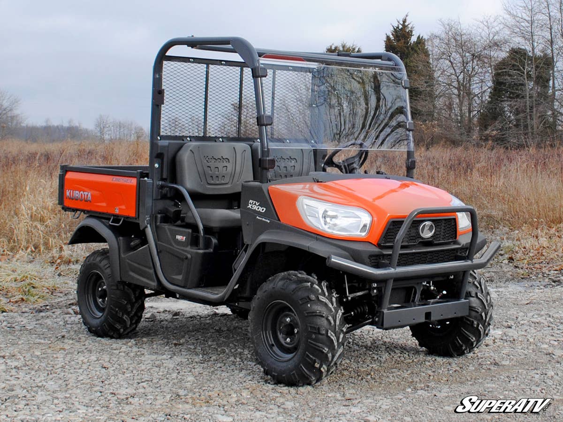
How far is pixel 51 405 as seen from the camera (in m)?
3.79

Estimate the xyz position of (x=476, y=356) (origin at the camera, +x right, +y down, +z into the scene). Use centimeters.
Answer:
(133, 99, 482)

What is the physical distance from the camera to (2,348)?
5043 mm

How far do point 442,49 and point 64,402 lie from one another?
1014 inches

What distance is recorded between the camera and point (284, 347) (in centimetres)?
424

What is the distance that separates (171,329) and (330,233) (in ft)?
7.42

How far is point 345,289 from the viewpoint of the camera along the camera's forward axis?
4434 millimetres

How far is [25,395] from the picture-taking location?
156 inches

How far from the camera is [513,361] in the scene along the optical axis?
4.68 meters

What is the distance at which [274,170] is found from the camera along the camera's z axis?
4934 mm

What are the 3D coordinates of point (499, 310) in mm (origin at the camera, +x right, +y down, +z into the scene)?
(1925, 881, 6258)

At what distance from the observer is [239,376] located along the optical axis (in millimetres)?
4379

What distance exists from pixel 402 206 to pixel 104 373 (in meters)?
2.12

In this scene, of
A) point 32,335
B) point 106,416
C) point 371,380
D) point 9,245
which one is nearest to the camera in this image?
point 106,416

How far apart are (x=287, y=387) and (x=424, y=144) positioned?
14.4m

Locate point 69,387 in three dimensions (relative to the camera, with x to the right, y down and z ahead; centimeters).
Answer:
(-124, 103, 413)

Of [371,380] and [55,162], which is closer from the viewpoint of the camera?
[371,380]

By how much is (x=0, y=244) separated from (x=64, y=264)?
1.13 meters

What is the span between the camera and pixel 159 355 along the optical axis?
16.0 ft

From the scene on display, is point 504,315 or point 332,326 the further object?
point 504,315

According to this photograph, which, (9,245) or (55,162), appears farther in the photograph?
(55,162)

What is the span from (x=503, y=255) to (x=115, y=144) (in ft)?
26.3

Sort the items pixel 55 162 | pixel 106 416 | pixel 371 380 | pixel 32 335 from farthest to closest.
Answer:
pixel 55 162
pixel 32 335
pixel 371 380
pixel 106 416
